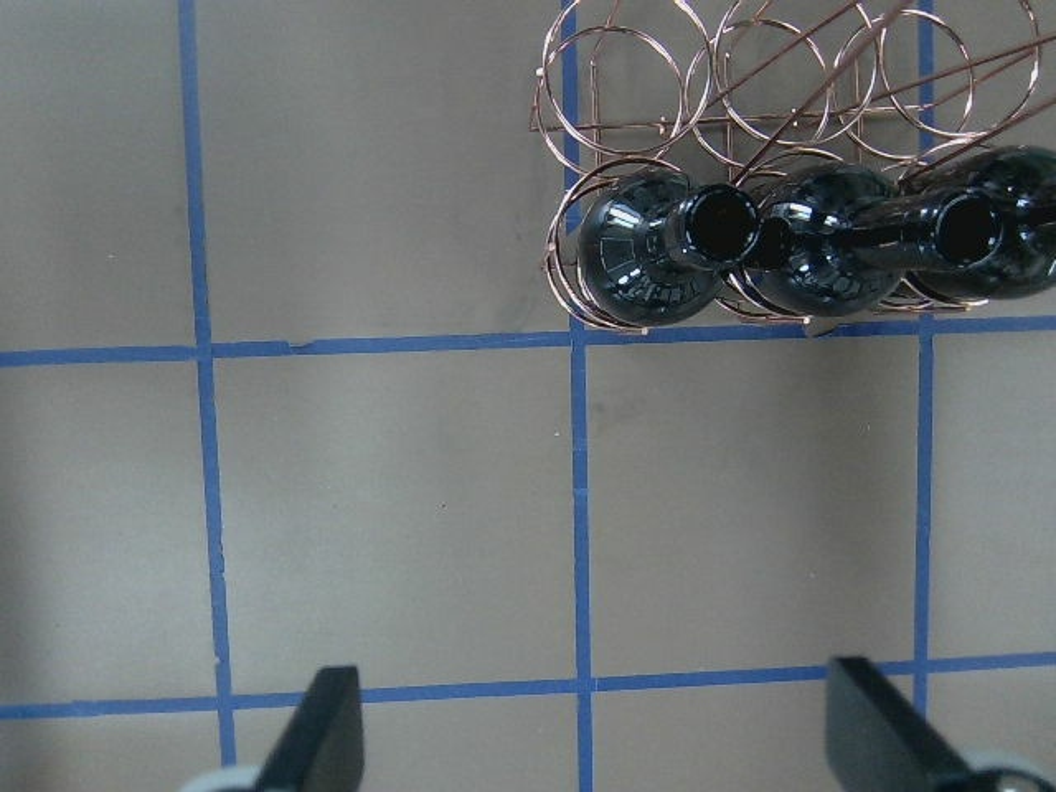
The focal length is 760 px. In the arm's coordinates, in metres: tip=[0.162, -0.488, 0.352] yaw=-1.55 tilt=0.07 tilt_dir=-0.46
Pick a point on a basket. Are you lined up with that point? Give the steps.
Basket: pixel (725, 66)
Going straight down, the gripper lands at: (534, 467)
Offset right in the picture ≈ 0.128 m
Offset up in the picture ≈ 0.261 m
Picture right, in the arm's axes = (cos(yaw), sin(yaw)) = (cos(-1.55), sin(-1.55)) = (0.021, -1.000)
Picture up, in the arm's axes = (-sin(yaw), cos(yaw)) = (1.000, 0.021)
Move = offset right · picture right + offset up · picture up = 0.128 · (0.021, -1.000) + 0.261 · (1.000, 0.021) = (0.264, -0.123) m
Target = tip + move = (0.162, -0.488) + (0.264, -0.123) = (0.426, -0.611) m
Distance to move = √(0.264² + (-0.123)²) = 0.291 m
Lined up (within 0.02 m)? 0.291 ≥ 0.02, so no
